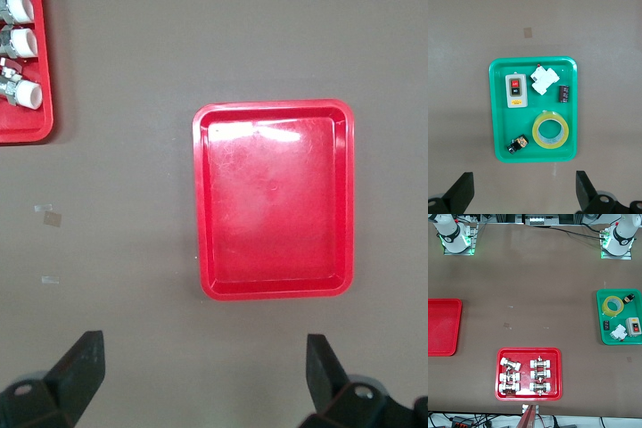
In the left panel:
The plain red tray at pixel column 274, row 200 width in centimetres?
26.7 centimeters

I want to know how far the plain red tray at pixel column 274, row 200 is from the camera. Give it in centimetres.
60.6 centimeters

